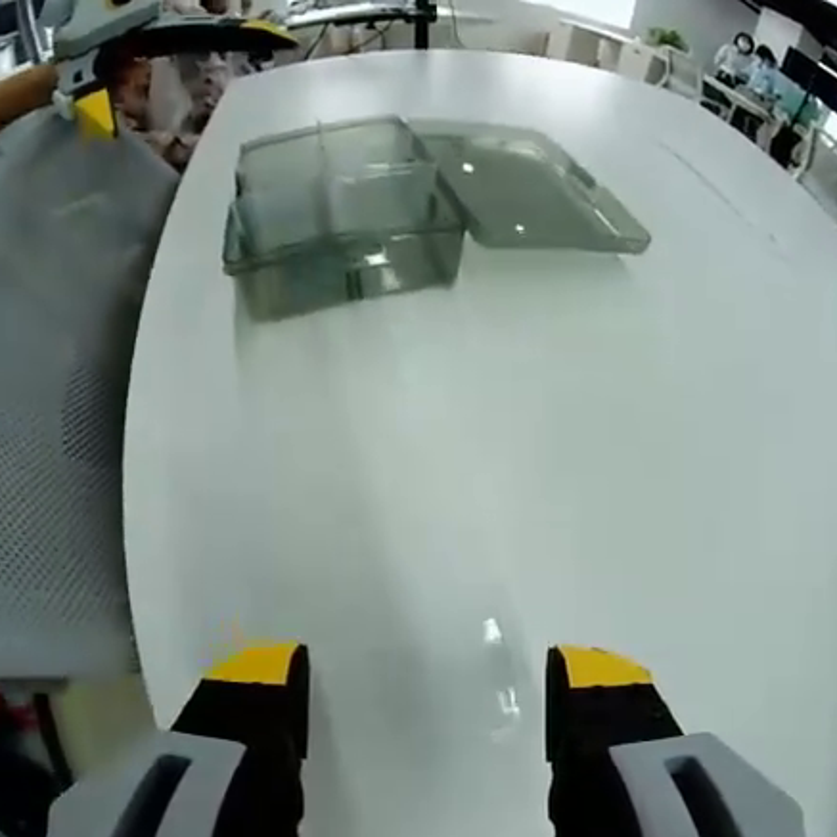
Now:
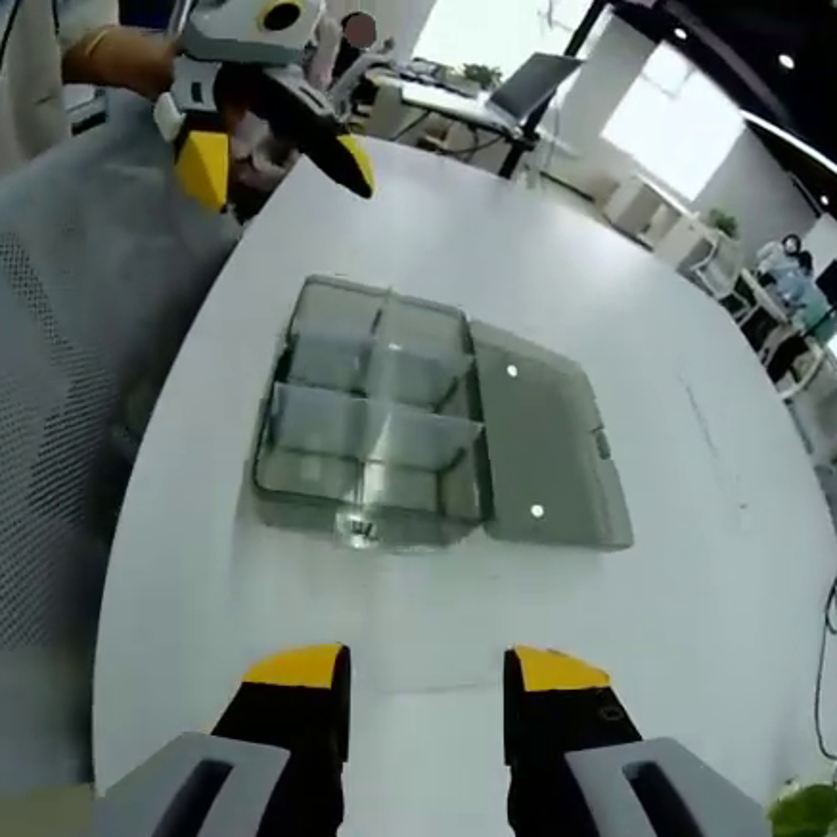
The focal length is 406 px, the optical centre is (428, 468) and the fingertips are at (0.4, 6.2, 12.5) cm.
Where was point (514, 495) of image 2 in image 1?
[495, 215]
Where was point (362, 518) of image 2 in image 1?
[356, 284]
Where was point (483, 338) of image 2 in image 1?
[426, 130]
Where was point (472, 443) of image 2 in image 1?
[435, 185]
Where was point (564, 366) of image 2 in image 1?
[521, 135]
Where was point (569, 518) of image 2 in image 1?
[564, 228]
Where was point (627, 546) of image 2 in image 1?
[643, 244]
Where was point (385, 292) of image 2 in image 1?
[317, 127]
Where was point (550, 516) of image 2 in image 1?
[539, 230]
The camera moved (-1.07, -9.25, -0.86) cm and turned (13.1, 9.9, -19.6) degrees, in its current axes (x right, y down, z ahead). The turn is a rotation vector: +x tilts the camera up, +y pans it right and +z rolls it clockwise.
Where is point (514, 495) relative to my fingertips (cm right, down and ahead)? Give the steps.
Same point in image 1: (495, 215)
Lens distortion: too large to triangulate
Depth ≈ 23.1 cm
Right of the camera = (x - centre x) · depth / focal length = (514 - 428) · 23.1 / 406 = 4.9 cm
Down from the camera = (y - centre y) · depth / focal length = (495 - 468) · 23.1 / 406 = 1.5 cm
Offset = (right, down, depth) - fingertips = (4.9, 1.5, 23.1) - (0.4, 6.2, 12.5) = (4.5, -4.7, 10.6) cm
Would closing now pinch that exact spot? no
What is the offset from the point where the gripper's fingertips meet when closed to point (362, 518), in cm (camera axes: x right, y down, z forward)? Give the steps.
Same point in image 1: (356, 284)
Lens distortion: too large to triangulate
Depth ≈ 18.4 cm
Right of the camera = (x - centre x) · depth / focal length = (362 - 428) · 18.4 / 406 = -3.0 cm
Down from the camera = (y - centre y) · depth / focal length = (518 - 468) · 18.4 / 406 = 2.3 cm
Offset = (right, down, depth) - fingertips = (-3.0, 2.3, 18.4) - (0.4, 6.2, 12.5) = (-3.4, -3.9, 5.9) cm
Would closing now pinch that exact spot? no
